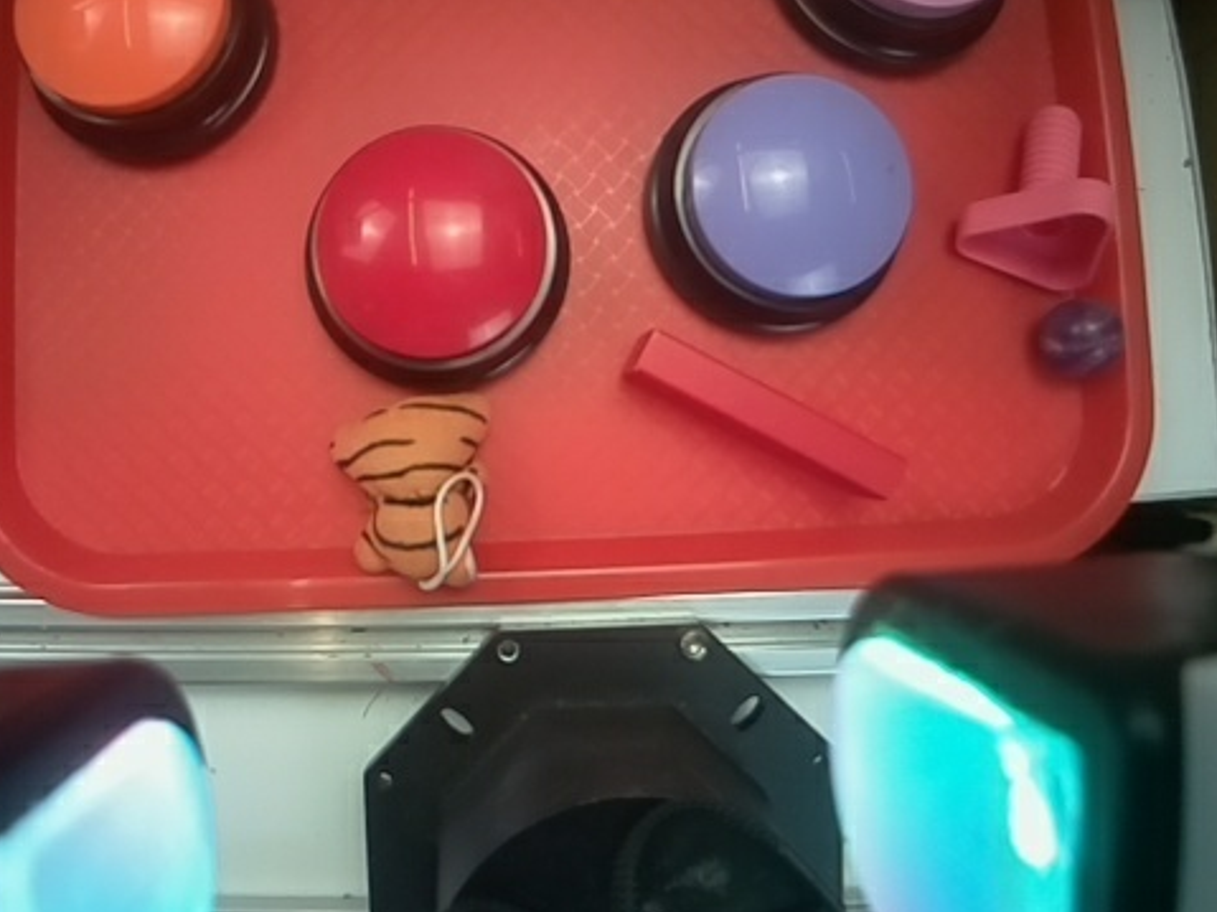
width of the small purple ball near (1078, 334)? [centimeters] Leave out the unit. 2.9
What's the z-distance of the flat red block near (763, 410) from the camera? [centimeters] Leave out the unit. 26.4
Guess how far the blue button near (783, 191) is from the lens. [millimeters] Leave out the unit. 259
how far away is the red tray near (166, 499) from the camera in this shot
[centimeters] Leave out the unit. 28.9
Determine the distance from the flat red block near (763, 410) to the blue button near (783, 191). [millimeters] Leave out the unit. 68
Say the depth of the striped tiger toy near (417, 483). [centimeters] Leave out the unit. 25.3
